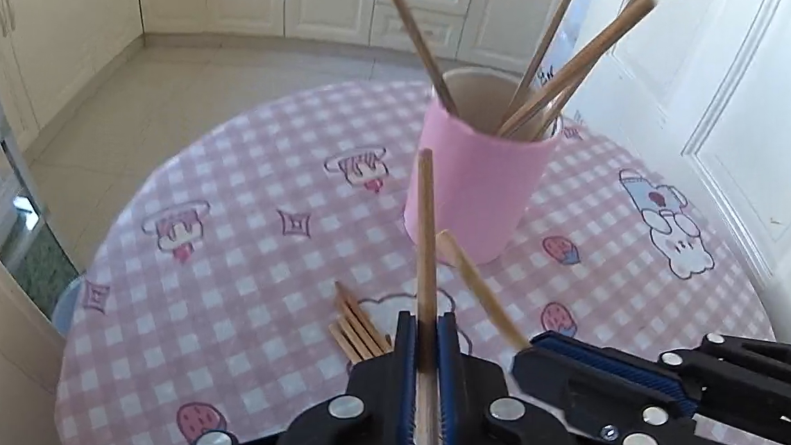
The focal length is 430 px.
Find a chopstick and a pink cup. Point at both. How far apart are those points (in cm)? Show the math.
Chopstick: at (441, 96), depth: about 21.8 cm
Pink cup: at (487, 177), depth: about 23.3 cm
Offset in the image plane: about 4.8 cm
Depth offset = 23.3 - 21.8 = 1.5 cm
Straight-line distance = sqrt(offset in the image plane^2 + depth offset^2) = sqrt(4.8^2 + 1.5^2) = 5.0 cm
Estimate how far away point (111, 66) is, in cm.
149.4
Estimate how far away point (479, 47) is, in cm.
181.9
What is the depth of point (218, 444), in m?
0.064
